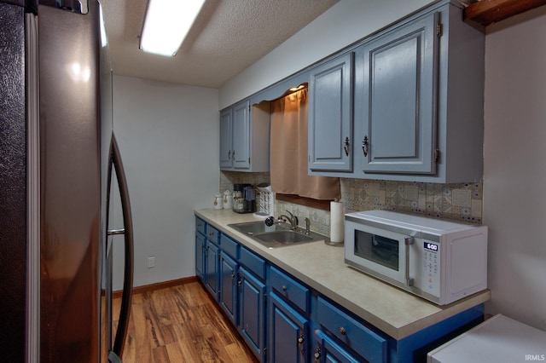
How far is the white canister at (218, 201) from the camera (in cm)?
352.5
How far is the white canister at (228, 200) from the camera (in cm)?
356.8
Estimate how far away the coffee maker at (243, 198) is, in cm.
333.2
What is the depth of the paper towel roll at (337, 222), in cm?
198.8
